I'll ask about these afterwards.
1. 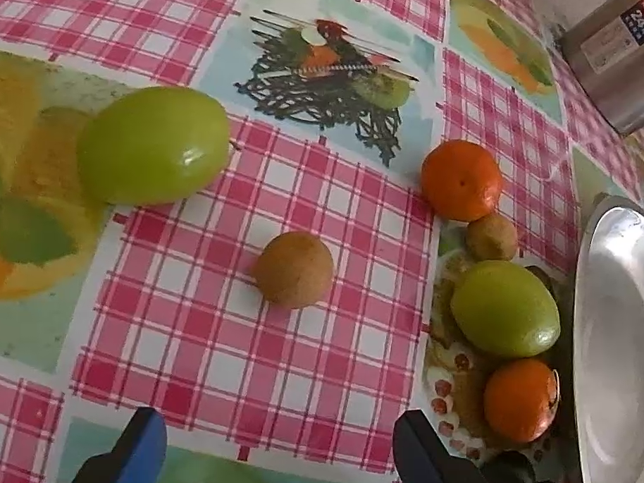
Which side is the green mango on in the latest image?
left
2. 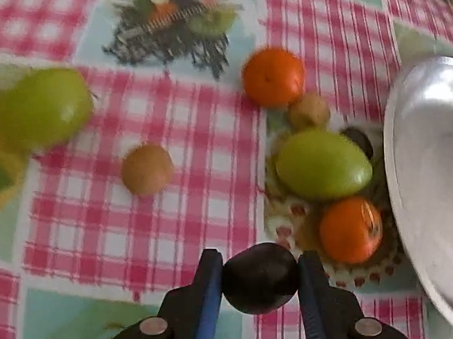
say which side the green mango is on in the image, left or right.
right
